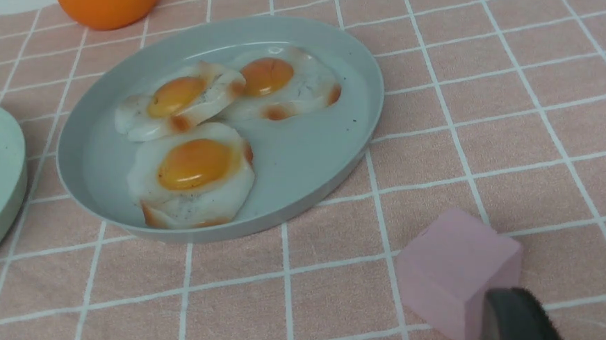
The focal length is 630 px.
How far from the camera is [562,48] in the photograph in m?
0.37

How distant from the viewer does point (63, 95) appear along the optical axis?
0.43 m

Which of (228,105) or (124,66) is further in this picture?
(124,66)

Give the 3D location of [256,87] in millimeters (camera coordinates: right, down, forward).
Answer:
(-28, -50, 383)

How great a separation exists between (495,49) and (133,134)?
8.65 inches

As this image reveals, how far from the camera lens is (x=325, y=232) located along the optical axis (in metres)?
0.30

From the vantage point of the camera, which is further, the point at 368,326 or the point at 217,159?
the point at 217,159

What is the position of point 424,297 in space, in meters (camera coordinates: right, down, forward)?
(0.047, 0.049, 0.241)

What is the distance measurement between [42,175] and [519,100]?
274mm

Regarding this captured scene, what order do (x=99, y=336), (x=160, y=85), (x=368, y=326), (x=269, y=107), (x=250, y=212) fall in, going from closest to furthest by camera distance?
(x=368, y=326) → (x=99, y=336) → (x=250, y=212) → (x=269, y=107) → (x=160, y=85)

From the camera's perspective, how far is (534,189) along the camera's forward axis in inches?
11.63

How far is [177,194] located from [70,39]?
22.3 centimetres

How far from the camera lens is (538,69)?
0.36 metres

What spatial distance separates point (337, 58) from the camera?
39.1cm

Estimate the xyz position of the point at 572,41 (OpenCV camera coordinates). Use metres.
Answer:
(0.159, -0.076, 0.370)

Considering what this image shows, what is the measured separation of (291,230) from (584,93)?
174 mm

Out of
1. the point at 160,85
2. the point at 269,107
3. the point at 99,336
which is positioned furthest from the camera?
the point at 160,85

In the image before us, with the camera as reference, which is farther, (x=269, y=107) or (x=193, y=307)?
(x=269, y=107)

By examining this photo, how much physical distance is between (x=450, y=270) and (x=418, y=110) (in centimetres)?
14.5

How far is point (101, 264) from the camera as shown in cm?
31.4

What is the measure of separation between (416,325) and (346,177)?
0.293 feet

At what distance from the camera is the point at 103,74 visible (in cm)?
44.1

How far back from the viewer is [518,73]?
0.36m
